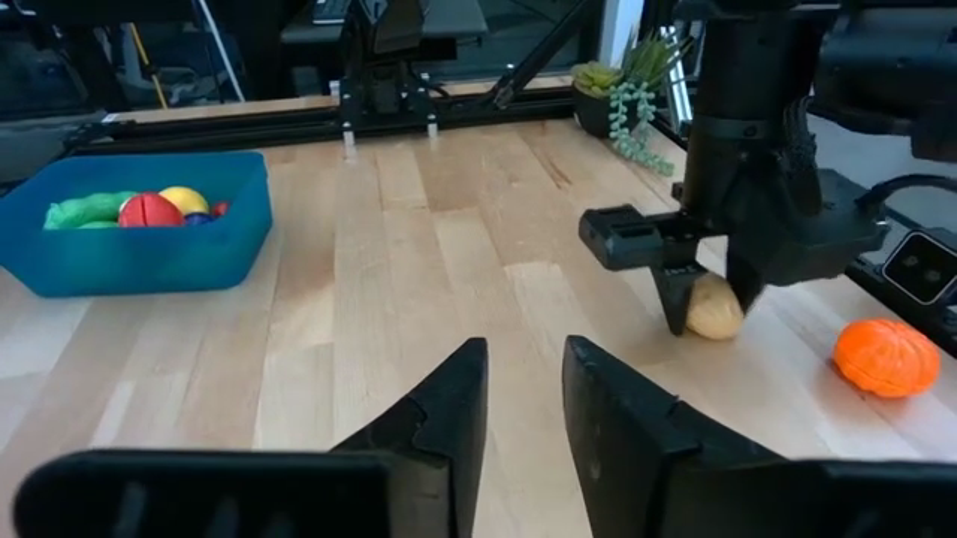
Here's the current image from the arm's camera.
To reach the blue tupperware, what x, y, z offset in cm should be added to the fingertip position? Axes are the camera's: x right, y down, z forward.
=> -23.2, -3.0, 25.6
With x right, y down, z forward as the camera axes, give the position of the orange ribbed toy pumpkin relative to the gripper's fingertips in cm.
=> 23.6, 3.1, 18.3
